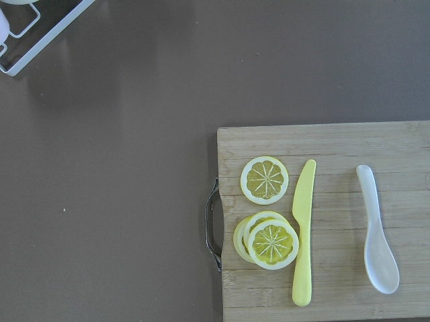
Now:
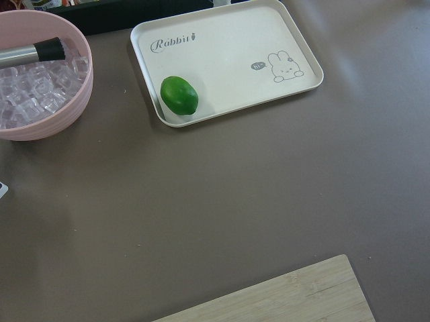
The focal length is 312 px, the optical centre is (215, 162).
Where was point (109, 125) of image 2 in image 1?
out of view
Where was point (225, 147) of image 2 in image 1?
out of view
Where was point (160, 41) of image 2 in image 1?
out of view
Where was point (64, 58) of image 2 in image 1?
out of view
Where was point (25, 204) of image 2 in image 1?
out of view
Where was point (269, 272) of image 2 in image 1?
[386, 116]
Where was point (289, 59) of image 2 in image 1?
out of view
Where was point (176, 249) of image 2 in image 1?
[295, 68]
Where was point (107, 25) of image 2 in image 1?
out of view
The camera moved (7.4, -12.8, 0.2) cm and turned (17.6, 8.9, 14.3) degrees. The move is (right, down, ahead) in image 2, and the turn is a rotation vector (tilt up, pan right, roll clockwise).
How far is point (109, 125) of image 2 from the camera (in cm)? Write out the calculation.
In image 1: out of view, so can't triangulate
Estimated depth ≈ 49.7 cm
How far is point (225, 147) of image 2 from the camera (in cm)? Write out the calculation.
In image 1: out of view, so can't triangulate
Estimated depth ≈ 50.0 cm
